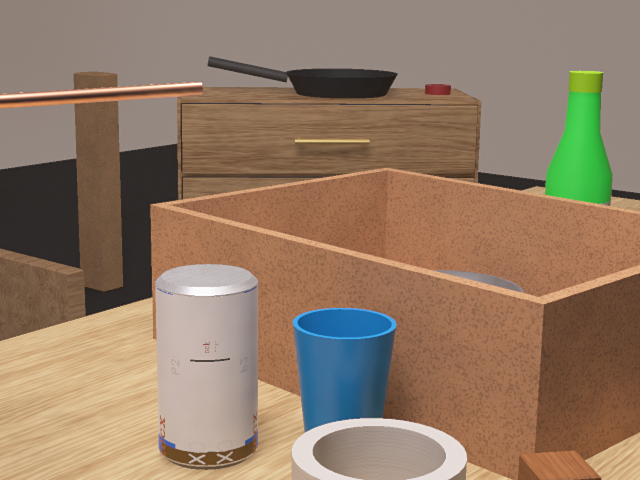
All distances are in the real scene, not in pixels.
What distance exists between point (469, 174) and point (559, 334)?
164.5cm

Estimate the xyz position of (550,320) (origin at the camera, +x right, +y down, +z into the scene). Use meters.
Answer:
(0.141, 0.049, 0.680)

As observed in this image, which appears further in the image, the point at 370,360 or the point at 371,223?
the point at 371,223

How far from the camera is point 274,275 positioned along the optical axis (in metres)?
0.847

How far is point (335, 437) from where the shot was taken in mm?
662

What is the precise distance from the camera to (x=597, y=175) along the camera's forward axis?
1.001 m

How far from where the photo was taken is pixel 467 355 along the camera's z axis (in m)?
0.721

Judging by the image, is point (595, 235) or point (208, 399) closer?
point (208, 399)

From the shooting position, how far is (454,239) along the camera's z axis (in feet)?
3.575

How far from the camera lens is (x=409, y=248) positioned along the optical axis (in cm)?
113.4

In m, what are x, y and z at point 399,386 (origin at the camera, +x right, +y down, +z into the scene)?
(0.055, 0.101, 0.770)

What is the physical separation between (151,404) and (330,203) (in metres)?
0.334

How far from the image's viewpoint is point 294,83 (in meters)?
2.339

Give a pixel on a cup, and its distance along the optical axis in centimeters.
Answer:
(342,364), 69.9 centimeters

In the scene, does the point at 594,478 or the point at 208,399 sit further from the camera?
the point at 208,399

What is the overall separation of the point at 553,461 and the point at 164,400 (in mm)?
248

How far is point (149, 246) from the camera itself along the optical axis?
4231 mm

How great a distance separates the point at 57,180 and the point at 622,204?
4.340 m
